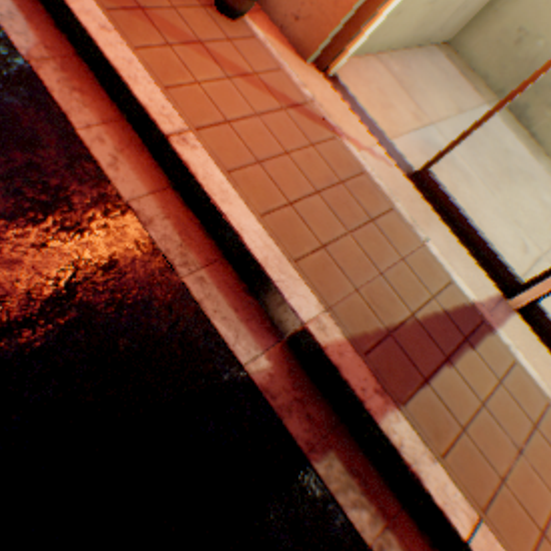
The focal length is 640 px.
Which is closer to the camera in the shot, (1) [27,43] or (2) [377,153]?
(1) [27,43]

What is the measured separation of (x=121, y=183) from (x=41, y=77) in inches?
33.0

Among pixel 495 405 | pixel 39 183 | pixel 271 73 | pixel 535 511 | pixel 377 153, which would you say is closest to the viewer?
pixel 39 183

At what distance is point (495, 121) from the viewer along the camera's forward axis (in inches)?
285

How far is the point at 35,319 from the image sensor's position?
112 inches

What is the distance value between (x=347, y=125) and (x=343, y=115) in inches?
4.4

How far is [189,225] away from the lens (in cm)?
378

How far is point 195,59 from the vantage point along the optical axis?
14.5 ft

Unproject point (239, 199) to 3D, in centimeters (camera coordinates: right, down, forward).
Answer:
(-24, -47, 388)

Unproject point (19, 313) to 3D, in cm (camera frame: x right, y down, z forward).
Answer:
(-119, 17, 281)

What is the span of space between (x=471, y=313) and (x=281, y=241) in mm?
1662

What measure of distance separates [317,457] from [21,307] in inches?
67.8

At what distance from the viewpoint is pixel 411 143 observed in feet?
18.8

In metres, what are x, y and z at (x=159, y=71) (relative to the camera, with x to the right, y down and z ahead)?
(-0.78, -1.33, 4.08)

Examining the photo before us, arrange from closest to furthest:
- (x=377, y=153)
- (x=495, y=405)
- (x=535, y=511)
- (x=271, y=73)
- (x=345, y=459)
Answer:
(x=345, y=459)
(x=535, y=511)
(x=495, y=405)
(x=271, y=73)
(x=377, y=153)

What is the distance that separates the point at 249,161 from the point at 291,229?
537mm

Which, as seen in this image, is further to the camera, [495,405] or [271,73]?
[271,73]

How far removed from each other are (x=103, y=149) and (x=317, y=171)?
158cm

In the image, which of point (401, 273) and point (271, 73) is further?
point (271, 73)

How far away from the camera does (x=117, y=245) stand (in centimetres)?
338

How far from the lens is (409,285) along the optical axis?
4.50 m

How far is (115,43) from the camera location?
396 cm

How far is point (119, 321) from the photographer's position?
123 inches
